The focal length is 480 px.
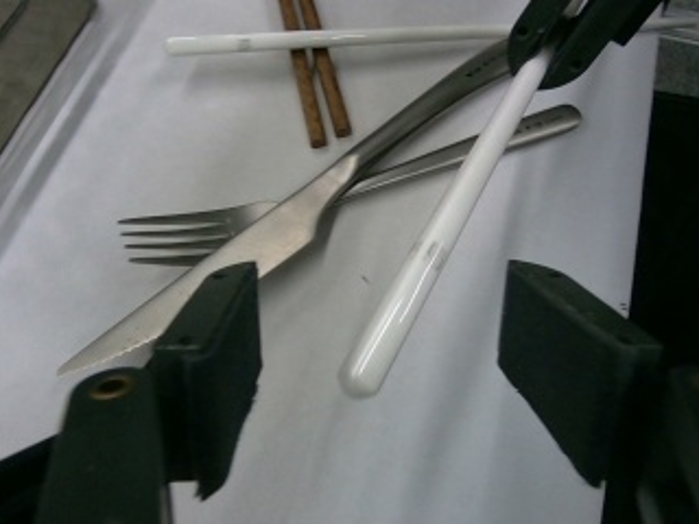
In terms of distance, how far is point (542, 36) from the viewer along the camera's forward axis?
5.00 inches

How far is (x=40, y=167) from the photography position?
197mm

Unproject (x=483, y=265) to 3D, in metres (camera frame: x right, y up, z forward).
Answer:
(0.052, -0.001, 0.184)

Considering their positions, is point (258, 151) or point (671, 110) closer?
point (258, 151)

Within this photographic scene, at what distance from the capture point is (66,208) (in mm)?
191

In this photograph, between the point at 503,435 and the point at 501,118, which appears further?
the point at 503,435

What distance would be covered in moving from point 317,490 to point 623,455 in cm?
11.0

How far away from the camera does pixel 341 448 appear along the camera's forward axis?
0.161 meters

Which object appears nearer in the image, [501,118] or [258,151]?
[501,118]

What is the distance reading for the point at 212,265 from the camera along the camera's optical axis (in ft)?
0.552

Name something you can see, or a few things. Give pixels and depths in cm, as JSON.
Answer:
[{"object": "knife", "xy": [285, 234], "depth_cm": 17.6}, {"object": "brown chopsticks", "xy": [306, 92], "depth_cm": 20.2}]

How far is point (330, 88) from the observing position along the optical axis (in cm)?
20.3

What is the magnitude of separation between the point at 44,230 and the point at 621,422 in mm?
204

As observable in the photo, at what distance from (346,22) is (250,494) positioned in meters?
0.206

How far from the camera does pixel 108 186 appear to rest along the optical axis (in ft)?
0.638

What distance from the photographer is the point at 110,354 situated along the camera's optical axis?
15.2 cm

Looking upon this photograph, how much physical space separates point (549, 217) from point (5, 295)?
0.214m

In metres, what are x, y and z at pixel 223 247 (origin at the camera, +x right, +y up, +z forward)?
(-0.046, 0.005, 0.172)
